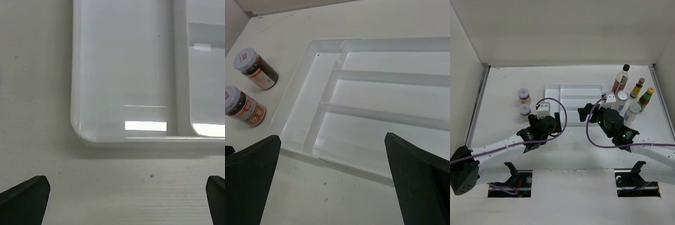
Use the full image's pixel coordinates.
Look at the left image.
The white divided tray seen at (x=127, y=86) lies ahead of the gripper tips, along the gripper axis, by 12 centimeters.
